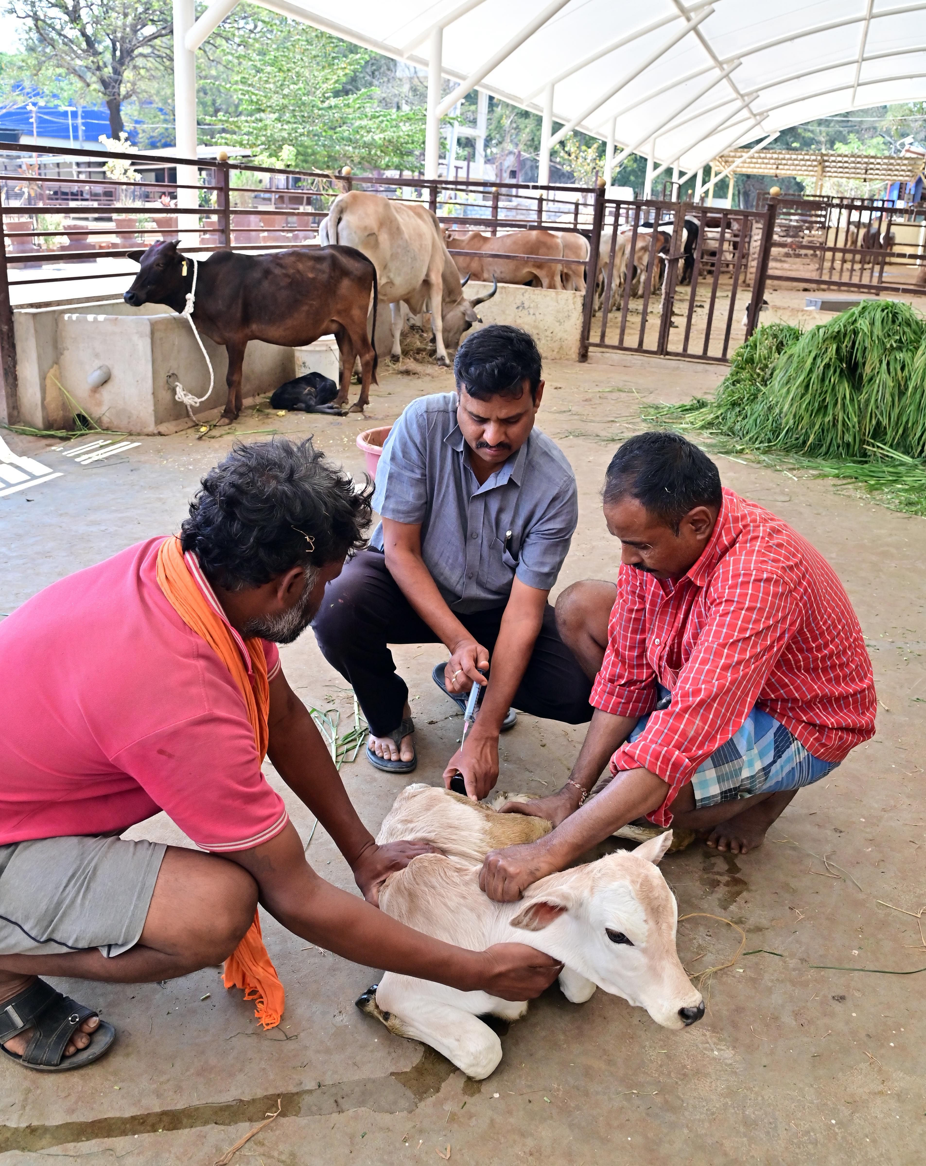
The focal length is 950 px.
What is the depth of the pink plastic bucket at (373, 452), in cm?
426.2
